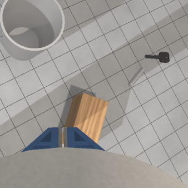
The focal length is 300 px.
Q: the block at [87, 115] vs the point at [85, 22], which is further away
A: the point at [85, 22]
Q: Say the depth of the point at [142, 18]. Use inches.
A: 22.2 inches
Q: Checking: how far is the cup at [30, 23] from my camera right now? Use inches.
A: 18.3 inches
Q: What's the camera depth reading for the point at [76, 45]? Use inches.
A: 20.2 inches
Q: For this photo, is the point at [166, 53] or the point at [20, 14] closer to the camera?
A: the point at [20, 14]
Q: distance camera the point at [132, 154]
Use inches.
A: 20.7 inches
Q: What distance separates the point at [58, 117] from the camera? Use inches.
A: 19.2 inches
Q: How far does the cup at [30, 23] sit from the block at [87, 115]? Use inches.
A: 6.7 inches
